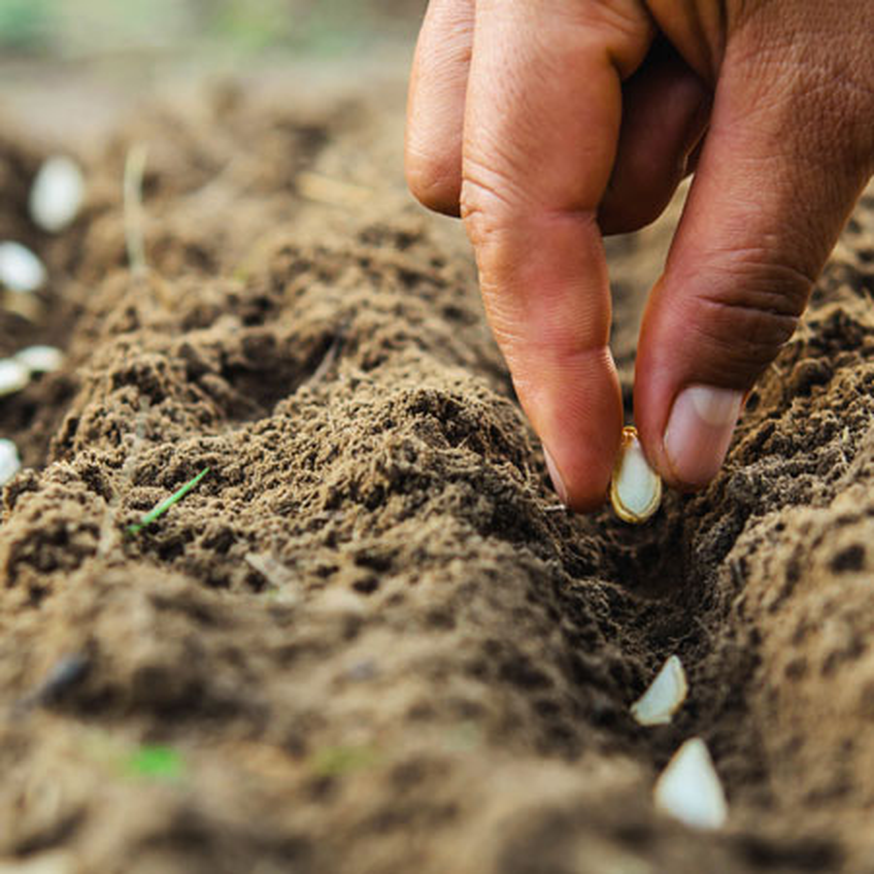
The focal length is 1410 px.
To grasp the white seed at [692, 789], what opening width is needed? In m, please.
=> About 0.010 m
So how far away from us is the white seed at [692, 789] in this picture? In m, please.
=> About 0.207 m
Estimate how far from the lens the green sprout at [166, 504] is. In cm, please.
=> About 25.1 cm
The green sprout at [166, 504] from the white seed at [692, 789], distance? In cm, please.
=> About 10.5 cm
